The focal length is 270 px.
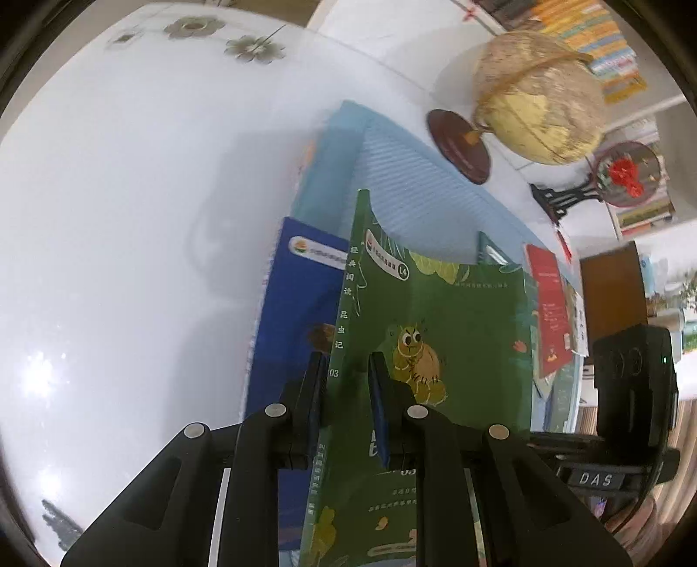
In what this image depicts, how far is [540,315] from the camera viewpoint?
1.085 feet

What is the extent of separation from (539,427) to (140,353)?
0.51 metres

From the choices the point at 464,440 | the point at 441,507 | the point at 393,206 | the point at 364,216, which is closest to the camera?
the point at 441,507

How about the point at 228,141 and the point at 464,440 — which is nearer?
the point at 464,440

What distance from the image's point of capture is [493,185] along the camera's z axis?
35.0cm

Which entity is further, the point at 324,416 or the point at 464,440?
the point at 324,416

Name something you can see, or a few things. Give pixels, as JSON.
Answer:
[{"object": "desk", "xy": [109, 262]}, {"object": "green insect book", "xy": [458, 332]}]

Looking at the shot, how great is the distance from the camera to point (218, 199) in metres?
0.16

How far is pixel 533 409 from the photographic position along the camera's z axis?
11.68 inches

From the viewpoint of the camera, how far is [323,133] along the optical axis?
0.21m

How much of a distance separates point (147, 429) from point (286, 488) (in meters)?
0.09

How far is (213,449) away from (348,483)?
0.240ft

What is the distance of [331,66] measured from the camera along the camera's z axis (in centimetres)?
24.1

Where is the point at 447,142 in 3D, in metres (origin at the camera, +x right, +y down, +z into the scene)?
(0.132, -0.192, 0.291)

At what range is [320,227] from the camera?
0.619ft

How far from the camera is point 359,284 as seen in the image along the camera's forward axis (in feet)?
0.41

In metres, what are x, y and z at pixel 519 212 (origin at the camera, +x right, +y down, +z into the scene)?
(0.302, -0.137, 0.382)
